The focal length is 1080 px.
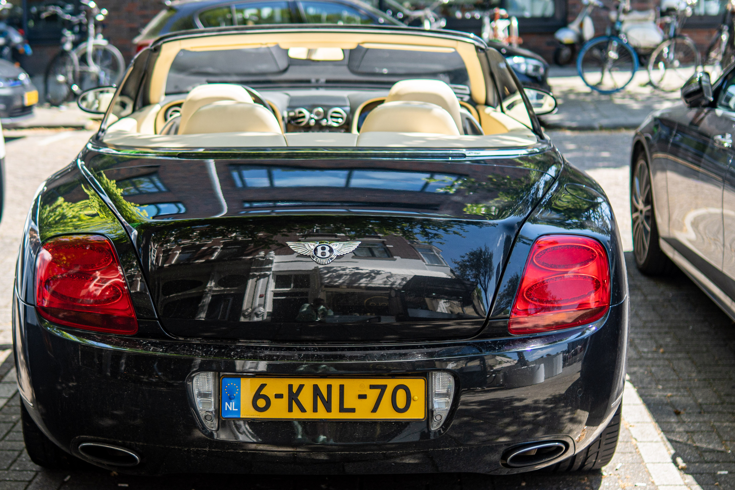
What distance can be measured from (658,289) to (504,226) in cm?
322

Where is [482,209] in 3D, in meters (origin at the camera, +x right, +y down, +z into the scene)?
(0.31, -0.10, 2.97)

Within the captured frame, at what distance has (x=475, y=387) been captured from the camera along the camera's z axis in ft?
9.34

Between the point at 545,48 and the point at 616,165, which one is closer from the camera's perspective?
the point at 616,165

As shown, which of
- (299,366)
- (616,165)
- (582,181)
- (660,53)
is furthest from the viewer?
(660,53)

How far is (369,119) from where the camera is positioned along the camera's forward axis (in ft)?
12.9

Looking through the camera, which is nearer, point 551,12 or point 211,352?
point 211,352

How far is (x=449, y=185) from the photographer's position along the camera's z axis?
3086 millimetres

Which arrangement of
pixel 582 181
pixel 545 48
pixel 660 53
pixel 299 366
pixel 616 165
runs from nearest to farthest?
pixel 299 366 < pixel 582 181 < pixel 616 165 < pixel 660 53 < pixel 545 48

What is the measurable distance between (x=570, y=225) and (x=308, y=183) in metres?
0.75

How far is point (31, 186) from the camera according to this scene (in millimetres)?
8938

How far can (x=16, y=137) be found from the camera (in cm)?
1184

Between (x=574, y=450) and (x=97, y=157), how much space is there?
179cm

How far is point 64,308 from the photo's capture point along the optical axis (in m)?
2.96

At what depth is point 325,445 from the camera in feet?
9.38

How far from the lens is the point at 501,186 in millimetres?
3130

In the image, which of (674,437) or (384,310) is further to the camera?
(674,437)

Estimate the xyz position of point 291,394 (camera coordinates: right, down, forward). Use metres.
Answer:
(-0.20, 0.39, 2.82)

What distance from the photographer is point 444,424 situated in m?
2.87

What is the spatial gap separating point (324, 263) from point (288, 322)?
0.60 ft

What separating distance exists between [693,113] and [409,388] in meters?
3.13

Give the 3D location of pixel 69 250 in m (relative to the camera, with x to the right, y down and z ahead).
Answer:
(-0.83, 0.02, 2.97)

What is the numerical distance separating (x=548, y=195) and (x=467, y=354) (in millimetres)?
598
